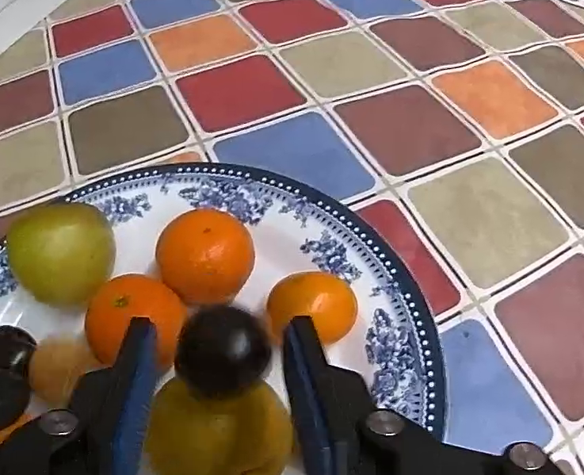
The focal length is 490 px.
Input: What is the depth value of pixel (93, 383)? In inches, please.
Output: Somewhere near 3.6 in.
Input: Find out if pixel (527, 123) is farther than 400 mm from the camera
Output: No
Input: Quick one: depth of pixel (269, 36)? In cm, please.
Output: Maybe 33.9 cm.
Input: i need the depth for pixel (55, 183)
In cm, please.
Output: 25.4 cm from the camera.
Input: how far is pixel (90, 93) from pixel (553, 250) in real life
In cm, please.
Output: Looks like 30.2 cm.
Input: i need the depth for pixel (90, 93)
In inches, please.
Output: About 12.0 in.
